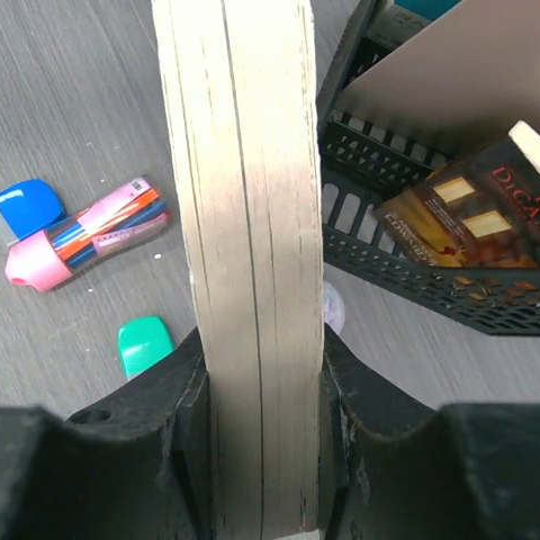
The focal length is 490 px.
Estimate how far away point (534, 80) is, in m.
0.272
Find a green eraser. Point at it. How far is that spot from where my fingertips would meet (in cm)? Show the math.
Where the fingertips would meet: at (266, 326), depth ≈ 14.9 cm
Green eraser: at (145, 343), depth ≈ 39.3 cm
Forward = object depth - fingertip depth = 39.3 - 14.9 = 24.4 cm
Right of the fingertips ≈ -10.2 cm
Down from the fingertips ≈ 4.1 cm
Total distance = √(forward² + right² + down²) = √(24.4² + (-10.2)² + 4.1²) = 26.8 cm
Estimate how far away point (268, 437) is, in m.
0.107
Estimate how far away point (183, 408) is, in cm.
7.8
